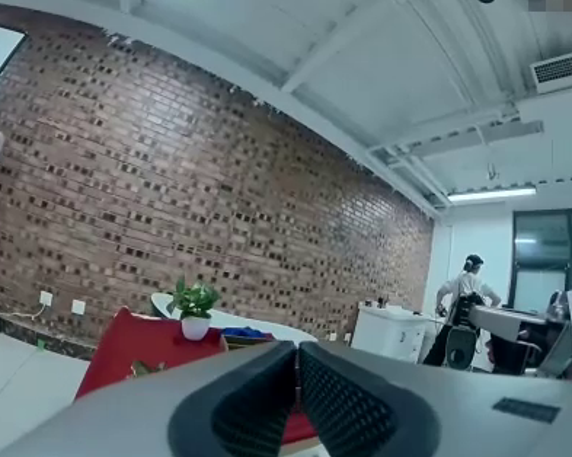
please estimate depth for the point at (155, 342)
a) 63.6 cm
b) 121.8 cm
a
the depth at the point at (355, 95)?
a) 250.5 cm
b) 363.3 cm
a
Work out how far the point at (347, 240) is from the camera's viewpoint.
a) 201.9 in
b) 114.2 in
b
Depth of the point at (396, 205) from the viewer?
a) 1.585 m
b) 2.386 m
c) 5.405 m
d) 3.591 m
d
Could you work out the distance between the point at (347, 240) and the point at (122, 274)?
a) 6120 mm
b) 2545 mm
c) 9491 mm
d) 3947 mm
b
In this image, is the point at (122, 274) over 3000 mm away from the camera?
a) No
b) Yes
a
